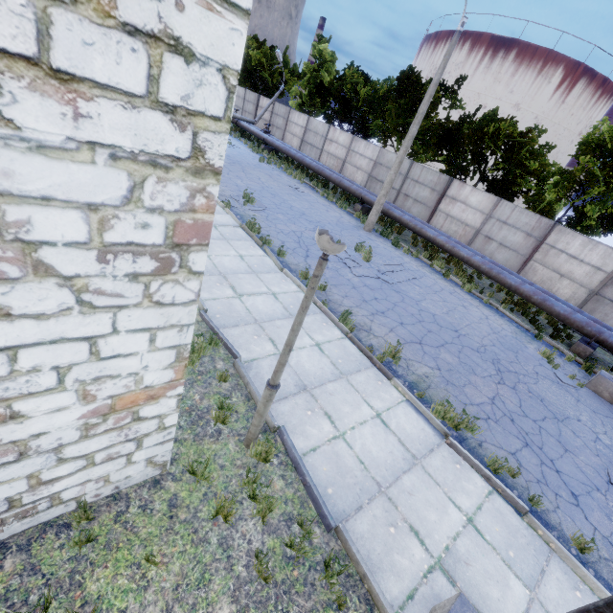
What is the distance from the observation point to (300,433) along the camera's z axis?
4.92 meters

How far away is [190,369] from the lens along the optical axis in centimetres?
523

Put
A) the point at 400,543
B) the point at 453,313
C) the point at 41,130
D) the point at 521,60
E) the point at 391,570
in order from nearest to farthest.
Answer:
the point at 41,130 → the point at 391,570 → the point at 400,543 → the point at 453,313 → the point at 521,60

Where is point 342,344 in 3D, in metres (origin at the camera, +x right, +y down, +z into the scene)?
(0.85, 0.90, 7.29)

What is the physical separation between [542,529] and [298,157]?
23582 millimetres

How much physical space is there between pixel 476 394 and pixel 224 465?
621 centimetres

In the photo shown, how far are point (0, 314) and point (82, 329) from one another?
0.42 metres

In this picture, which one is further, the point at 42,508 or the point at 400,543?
the point at 400,543

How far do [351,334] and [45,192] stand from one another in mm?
6576

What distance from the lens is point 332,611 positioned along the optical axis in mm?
3275

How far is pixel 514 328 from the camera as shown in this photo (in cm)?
1198

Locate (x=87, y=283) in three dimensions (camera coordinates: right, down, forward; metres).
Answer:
(-1.37, -0.15, 1.91)

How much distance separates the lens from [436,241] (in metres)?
15.5

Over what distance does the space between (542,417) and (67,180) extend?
9.89 metres

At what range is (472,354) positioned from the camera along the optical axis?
9.03 m

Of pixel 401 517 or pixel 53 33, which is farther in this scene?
pixel 401 517

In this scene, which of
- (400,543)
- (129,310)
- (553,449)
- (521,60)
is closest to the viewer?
(129,310)

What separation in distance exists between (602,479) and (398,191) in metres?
17.6

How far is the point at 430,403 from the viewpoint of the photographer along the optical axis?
6.59 meters

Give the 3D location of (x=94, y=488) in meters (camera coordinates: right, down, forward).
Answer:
(-2.23, 1.92, 3.22)

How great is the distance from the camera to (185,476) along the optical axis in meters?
3.86

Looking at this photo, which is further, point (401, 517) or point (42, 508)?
point (401, 517)

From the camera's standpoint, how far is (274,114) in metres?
29.4
